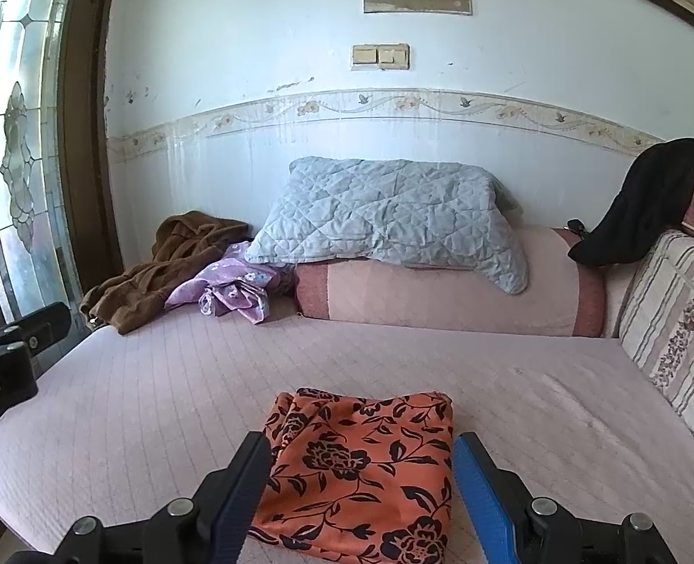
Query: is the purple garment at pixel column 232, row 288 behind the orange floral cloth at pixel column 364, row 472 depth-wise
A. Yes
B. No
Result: A. Yes
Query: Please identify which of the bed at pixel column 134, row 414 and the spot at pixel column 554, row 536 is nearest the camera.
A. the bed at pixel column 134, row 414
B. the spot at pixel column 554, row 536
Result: B. the spot at pixel column 554, row 536
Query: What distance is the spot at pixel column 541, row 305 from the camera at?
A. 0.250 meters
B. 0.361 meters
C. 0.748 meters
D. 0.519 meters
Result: C. 0.748 meters
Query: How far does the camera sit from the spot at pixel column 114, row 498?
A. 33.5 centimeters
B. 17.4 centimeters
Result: A. 33.5 centimeters
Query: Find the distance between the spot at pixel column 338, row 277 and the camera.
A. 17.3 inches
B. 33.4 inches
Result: B. 33.4 inches
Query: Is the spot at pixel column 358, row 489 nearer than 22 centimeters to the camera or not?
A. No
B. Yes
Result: A. No
